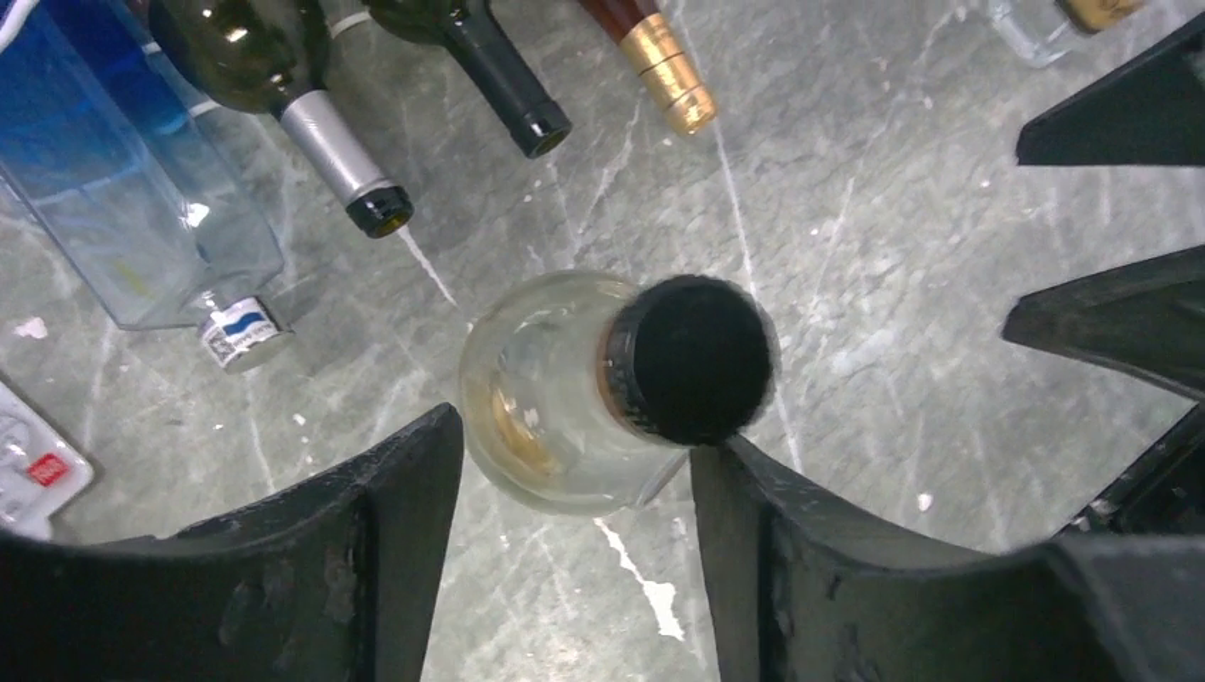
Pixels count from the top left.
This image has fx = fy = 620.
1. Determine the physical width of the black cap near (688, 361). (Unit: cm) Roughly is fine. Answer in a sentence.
Side to side, the width of the black cap near (688, 361) is about 3 centimeters.
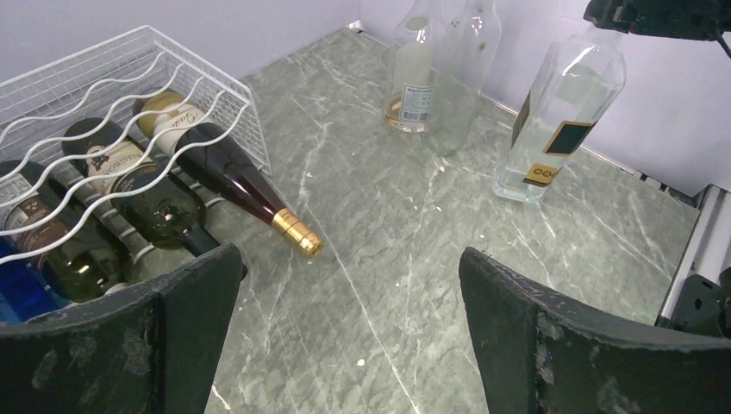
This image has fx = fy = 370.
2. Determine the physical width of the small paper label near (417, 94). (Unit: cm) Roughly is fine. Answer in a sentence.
Side to side, the width of the small paper label near (417, 94) is about 4 centimeters.
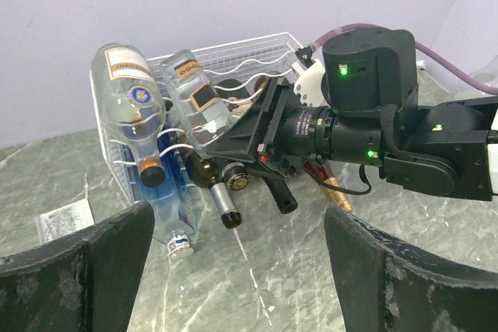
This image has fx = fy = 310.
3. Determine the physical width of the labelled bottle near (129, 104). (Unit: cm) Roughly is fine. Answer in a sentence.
Side to side, the width of the labelled bottle near (129, 104) is about 9 centimeters.
